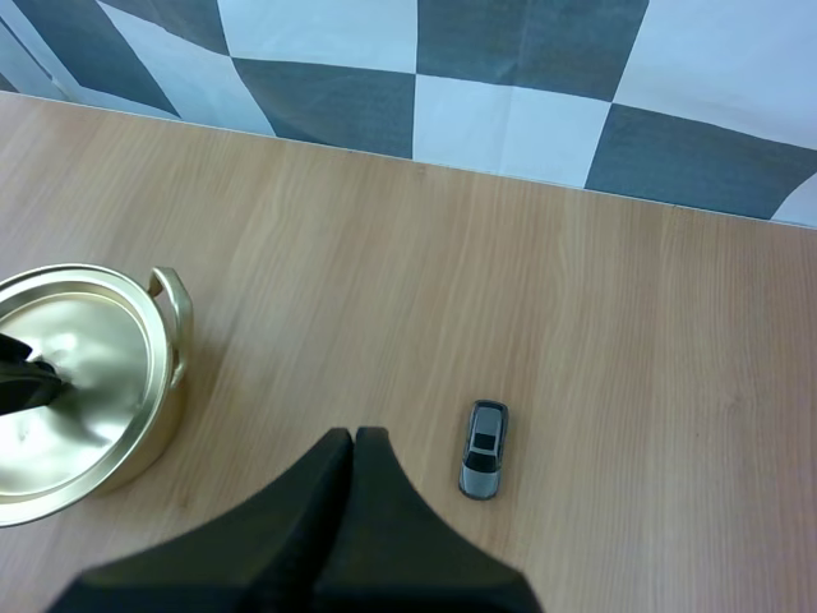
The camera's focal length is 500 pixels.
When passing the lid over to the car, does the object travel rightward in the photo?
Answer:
Yes.
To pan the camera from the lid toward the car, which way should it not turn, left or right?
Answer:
Left.
